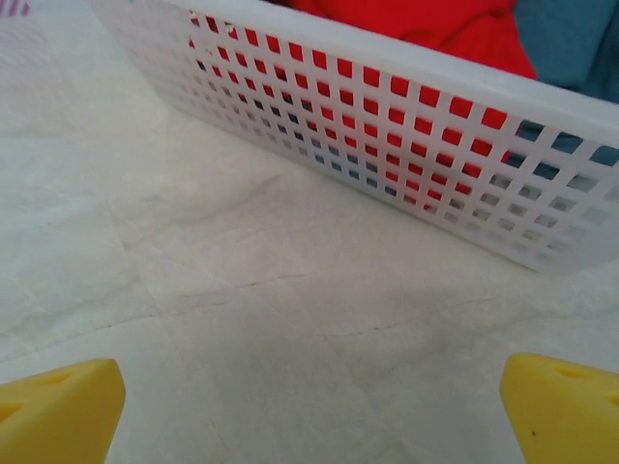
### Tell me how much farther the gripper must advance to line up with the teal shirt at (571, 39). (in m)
0.178

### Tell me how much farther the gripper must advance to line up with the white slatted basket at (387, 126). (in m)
0.084

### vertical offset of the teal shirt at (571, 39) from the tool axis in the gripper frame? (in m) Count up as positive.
0.077

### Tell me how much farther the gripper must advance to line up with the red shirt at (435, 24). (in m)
0.125

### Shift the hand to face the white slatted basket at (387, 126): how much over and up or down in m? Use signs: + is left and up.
[-0.030, 0.045]

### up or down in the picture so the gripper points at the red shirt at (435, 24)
up

